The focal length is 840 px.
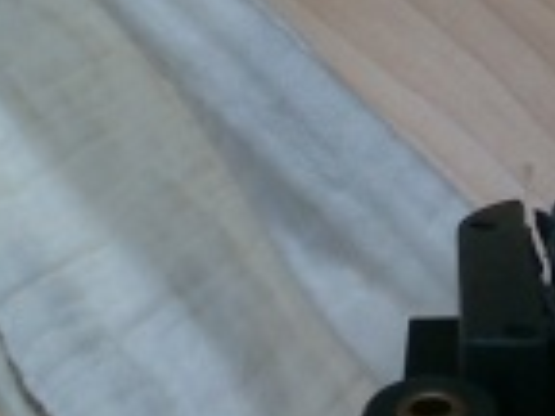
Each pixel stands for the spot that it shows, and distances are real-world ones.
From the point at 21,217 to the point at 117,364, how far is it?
4.4 cm

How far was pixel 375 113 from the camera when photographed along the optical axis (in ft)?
0.635

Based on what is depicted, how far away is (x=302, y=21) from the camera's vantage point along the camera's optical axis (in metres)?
0.214

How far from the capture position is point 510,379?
72 mm

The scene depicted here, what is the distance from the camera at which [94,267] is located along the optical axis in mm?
185

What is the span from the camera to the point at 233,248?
181mm

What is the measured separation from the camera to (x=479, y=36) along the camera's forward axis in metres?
0.200

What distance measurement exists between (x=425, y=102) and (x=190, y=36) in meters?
0.063

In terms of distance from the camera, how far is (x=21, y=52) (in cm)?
22.6

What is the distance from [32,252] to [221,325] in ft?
0.151

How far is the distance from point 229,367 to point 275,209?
1.46 inches

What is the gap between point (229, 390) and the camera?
16.2cm

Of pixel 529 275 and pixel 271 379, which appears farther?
pixel 271 379

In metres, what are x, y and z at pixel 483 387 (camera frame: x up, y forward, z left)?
(-0.016, 0.073, -0.018)

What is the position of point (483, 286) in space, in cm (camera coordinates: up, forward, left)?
(-0.8, 8.3, -2.1)

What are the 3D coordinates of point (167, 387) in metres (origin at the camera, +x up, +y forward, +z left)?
(-0.034, 0.166, 0.019)

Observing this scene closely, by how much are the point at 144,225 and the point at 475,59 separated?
84 mm

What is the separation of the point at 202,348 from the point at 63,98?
0.255 feet

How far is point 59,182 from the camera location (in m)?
0.200
